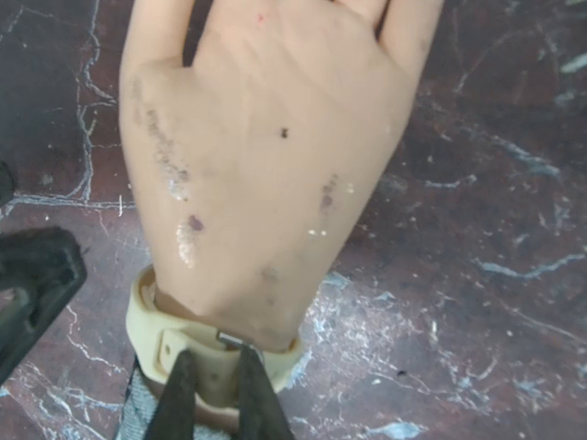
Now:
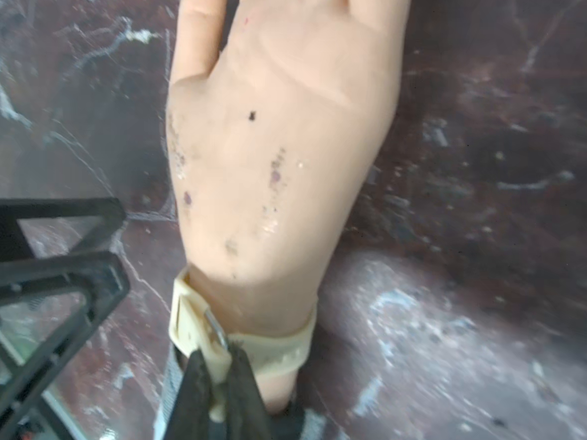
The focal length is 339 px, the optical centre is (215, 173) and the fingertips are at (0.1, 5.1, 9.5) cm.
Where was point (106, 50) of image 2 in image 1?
out of view
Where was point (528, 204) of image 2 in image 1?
[444, 199]
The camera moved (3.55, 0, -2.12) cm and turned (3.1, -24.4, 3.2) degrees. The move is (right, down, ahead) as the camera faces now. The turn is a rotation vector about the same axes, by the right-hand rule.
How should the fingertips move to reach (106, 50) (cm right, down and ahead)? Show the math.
Same point in image 1: out of view, so can't triangulate
Depth by eye ≈ 21.0 cm
Right of the camera ≈ -6.7 cm
Down from the camera ≈ -7.1 cm
From the fingertips = (right, down, depth) - fingertips = (-6.7, -7.1, 21.0) - (0.1, 5.1, 9.5) = (-6.8, -12.2, 11.5) cm
Between the fingers? no
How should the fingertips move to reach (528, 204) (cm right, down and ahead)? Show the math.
Same point in image 1: (444, 199)
Lens distortion: small
Corrected for the turn = (444, 199) rotated by (-3.1, 24.4, -3.2) degrees = (773, 212)
Disparity in x = 773 - 528 = 245 px
Pixels from centre = 773 - 215 = 558 px
Depth = (focal length * move right - pixels from centre * move ahead) / disparity = (339 * 3.55 - 558 * (-2.12)) / 245 = (1203.45 - (-1182.96)) / 245 = 2386.41 / 245 = 9.7 cm
Right of the camera = (x - centre x) * depth / focal length = (528 - 215) * 9.7 / 339 = 9.0 cm
Down from the camera = (y - centre y) * depth / focal length = (204 - 173) * 9.7 / 339 = 0.9 cm
From the fingertips = (right, down, depth) - fingertips = (9.0, 0.9, 9.7) - (0.1, 5.1, 9.5) = (8.9, -4.2, 0.2) cm
Between the fingers? no
